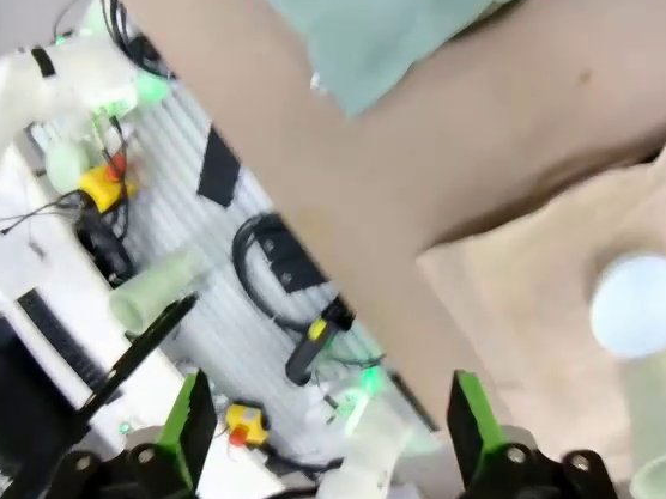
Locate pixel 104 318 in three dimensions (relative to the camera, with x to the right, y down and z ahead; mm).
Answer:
(-507, 150, 866)

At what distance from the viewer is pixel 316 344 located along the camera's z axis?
708 millimetres

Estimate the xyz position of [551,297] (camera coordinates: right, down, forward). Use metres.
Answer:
(0.233, 0.049, 0.422)

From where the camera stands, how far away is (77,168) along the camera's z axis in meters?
0.701

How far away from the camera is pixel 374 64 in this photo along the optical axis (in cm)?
37.2

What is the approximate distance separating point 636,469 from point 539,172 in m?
0.312

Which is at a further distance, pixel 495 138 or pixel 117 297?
pixel 117 297

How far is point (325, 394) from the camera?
0.783 metres

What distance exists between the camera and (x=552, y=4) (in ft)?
1.010

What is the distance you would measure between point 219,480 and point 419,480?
1457 millimetres

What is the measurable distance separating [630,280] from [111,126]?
74.0 centimetres

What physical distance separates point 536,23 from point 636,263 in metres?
0.233

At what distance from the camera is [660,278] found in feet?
1.063

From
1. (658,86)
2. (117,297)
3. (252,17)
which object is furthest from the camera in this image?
(117,297)

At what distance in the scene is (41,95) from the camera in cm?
46.4

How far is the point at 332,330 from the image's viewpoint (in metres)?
0.689

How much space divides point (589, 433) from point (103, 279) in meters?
0.927

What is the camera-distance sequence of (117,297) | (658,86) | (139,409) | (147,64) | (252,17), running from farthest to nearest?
(139,409) > (117,297) > (147,64) > (252,17) > (658,86)

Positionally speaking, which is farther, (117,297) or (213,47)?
(117,297)

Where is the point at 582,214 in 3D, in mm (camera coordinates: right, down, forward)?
(237, -35, 366)

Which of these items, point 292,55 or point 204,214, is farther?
point 204,214

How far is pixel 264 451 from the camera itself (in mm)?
950

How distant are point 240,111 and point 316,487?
1.947 ft
